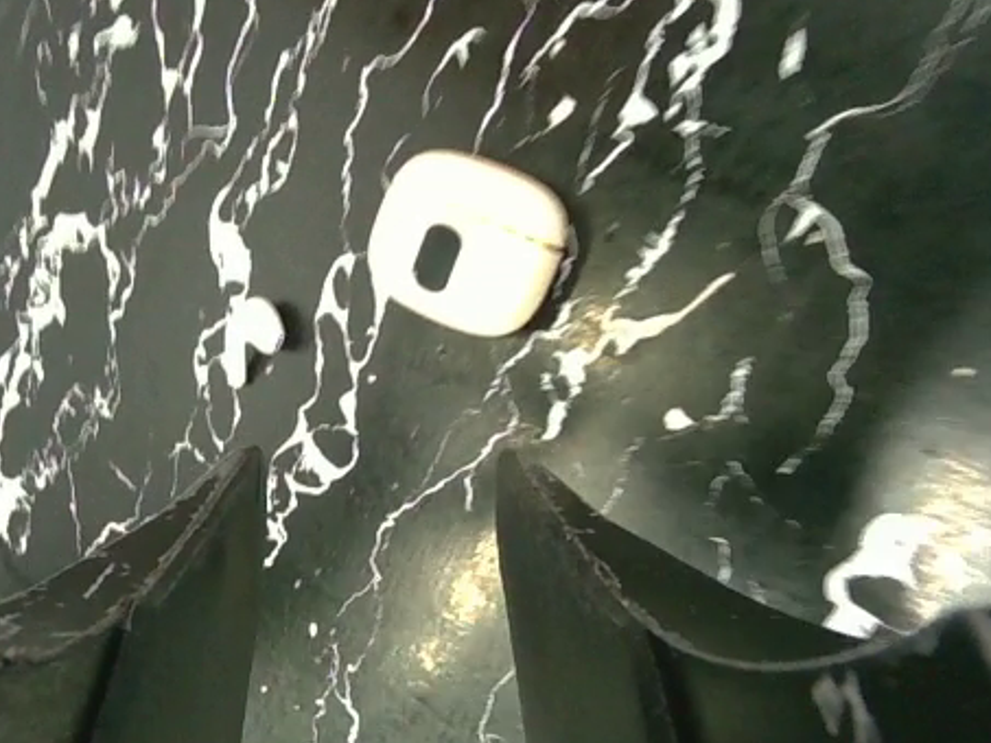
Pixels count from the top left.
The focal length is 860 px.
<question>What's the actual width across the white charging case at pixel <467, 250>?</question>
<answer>approx. 5.2cm</answer>
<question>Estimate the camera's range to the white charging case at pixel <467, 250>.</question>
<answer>approx. 22.6cm</answer>
